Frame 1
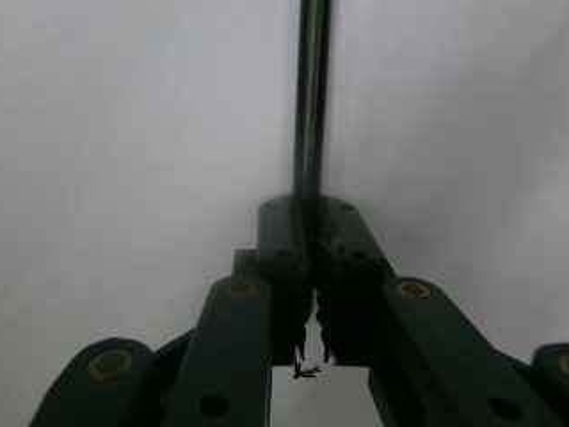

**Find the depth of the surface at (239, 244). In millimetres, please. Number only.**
108

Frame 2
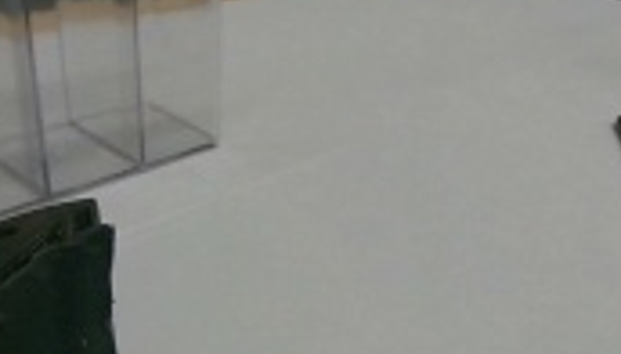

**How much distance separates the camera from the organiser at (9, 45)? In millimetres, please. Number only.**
281

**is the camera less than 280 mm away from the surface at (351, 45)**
No

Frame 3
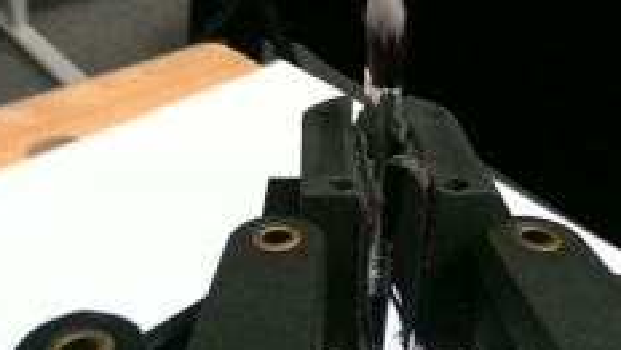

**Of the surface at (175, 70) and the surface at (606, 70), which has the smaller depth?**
surface at (175, 70)

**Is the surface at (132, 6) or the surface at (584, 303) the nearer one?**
surface at (584, 303)

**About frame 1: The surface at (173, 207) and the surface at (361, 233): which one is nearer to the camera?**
surface at (361, 233)

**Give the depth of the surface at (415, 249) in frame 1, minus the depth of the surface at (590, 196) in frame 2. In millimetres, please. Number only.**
-230

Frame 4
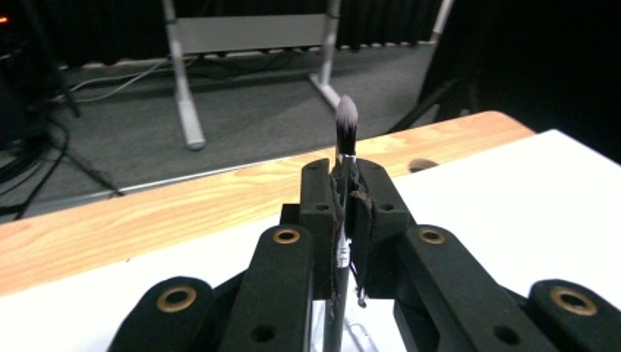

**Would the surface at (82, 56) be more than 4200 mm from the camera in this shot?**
No

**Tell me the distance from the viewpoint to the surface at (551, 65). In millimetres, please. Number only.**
1040

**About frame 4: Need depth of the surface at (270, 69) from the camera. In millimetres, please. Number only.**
1932

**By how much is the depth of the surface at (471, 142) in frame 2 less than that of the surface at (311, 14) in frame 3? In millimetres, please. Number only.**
1063

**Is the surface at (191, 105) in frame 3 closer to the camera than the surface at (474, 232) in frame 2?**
No

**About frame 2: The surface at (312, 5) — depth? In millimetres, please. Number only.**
577

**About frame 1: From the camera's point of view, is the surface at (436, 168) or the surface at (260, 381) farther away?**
surface at (436, 168)

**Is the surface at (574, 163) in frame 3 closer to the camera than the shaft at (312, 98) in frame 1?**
No

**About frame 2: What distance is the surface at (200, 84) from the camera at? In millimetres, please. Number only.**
345

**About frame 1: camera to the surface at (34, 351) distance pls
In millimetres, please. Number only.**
114

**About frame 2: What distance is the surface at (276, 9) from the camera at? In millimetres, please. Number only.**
565

